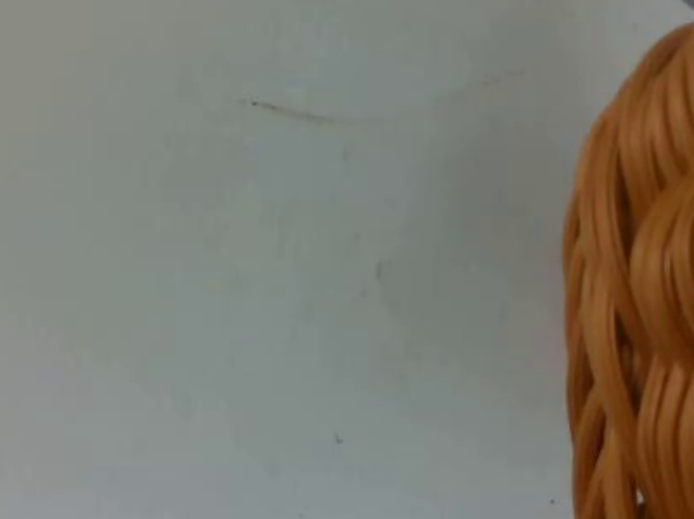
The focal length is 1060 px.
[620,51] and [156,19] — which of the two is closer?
[156,19]

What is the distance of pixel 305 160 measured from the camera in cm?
42.1

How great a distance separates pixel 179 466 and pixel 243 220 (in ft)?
0.314

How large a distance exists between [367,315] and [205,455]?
0.091 m

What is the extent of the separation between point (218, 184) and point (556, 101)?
183 millimetres

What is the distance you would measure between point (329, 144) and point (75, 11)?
0.110m

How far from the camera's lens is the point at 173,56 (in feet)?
1.308

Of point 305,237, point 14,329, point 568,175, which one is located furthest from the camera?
point 568,175

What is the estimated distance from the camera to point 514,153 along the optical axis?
48.2 centimetres

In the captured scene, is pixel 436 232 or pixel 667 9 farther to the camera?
pixel 667 9

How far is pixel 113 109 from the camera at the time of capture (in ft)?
1.249

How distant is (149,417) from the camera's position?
0.364 m

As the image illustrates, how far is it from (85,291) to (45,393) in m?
0.038

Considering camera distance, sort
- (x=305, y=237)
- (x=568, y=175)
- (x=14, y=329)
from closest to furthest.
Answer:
(x=14, y=329) < (x=305, y=237) < (x=568, y=175)

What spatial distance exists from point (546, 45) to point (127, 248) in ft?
0.771

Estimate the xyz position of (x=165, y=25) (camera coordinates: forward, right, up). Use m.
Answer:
(0.399, -0.068, 0.087)

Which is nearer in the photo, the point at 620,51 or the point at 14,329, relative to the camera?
the point at 14,329

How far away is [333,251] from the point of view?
0.419 m

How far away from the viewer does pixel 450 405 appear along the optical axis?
435mm

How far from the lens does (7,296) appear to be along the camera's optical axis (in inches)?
13.64

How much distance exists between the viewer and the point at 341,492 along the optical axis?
399 millimetres

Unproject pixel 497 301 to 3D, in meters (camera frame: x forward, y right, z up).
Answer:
(0.459, 0.065, -0.018)

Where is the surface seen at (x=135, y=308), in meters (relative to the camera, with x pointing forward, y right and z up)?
(0.369, -0.074, -0.017)
